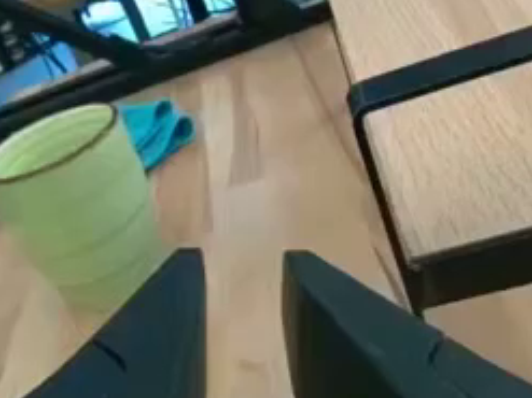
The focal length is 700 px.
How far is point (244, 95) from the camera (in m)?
0.636
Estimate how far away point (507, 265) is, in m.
0.124
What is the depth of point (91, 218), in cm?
38.3
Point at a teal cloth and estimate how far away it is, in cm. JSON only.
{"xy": [160, 128], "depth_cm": 60.2}
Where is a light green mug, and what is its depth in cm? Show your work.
Pixel: (63, 183)
Endpoints: (18, 241), (147, 182)
Size in pixels = sqrt((147 - 18)^2 + (241 - 182)^2) = 142 px
Real size: about 8.0 cm
Distance = focal length * real size / size in pixels = 700 * 8.0 / 142 = 39.4 cm
